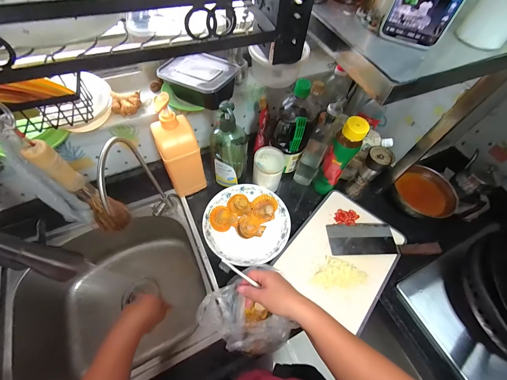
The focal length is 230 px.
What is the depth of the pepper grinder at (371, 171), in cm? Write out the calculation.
Edge pixels: (345, 192), (389, 149)
Real size ≈ 17.0 cm
Size in the image = sqrt((389 - 345)^2 + (192 - 149)^2) = 62 px
Distance = focal length * real size / size in the image = 230 * 17.0 / 62 = 63.1 cm
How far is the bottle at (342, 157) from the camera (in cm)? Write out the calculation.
Edge pixels: (364, 118), (315, 190)
Real size ≈ 23.2 cm
Size in the image = sqrt((364 - 315)^2 + (190 - 118)^2) = 87 px
Distance = focal length * real size / size in the image = 230 * 23.2 / 87 = 61.3 cm
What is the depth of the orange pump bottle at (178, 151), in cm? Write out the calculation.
Edge pixels: (156, 95), (198, 192)
Real size ≈ 25.9 cm
Size in the image = sqrt((198 - 156)^2 + (192 - 95)^2) = 106 px
Distance = focal length * real size / size in the image = 230 * 25.9 / 106 = 56.2 cm
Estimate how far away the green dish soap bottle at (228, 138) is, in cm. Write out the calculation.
Edge pixels: (222, 101), (236, 184)
Real size ≈ 21.0 cm
Size in the image = sqrt((236 - 222)^2 + (184 - 101)^2) = 84 px
Distance = focal length * real size / size in the image = 230 * 21.0 / 84 = 57.5 cm
